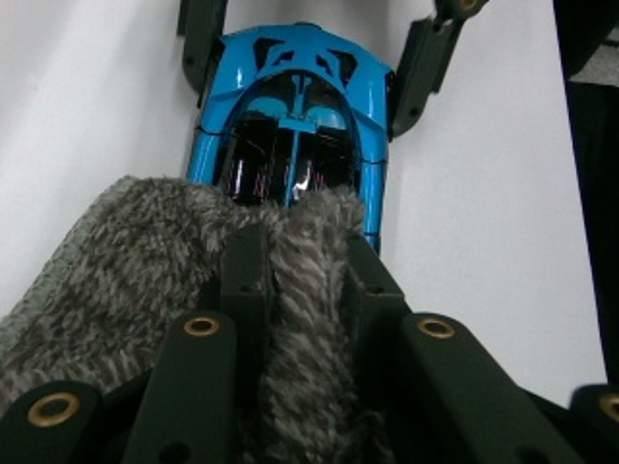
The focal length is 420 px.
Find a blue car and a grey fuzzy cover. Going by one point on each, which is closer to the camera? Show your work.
Blue car: at (291, 140), depth ≈ 14.4 cm
Grey fuzzy cover: at (128, 267), depth ≈ 8.9 cm
Comparison: 8.9 < 14.4
Closer to the camera: grey fuzzy cover
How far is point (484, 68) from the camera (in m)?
0.184
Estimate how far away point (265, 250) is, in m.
0.086
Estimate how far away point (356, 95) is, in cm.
14.6
